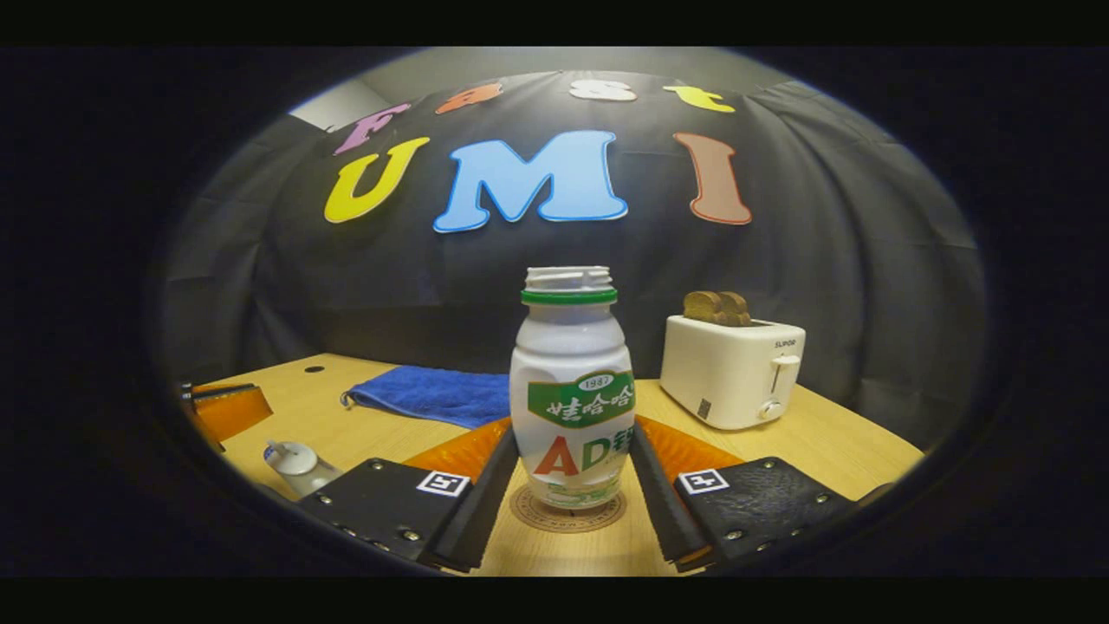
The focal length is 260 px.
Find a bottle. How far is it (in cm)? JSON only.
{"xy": [572, 390], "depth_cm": 9.9}
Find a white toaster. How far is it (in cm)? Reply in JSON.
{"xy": [732, 371], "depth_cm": 24.1}
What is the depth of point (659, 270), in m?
0.41
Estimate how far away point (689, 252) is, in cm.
39.6
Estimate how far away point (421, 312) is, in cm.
46.5
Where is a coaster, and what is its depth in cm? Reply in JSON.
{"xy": [567, 513], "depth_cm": 14.5}
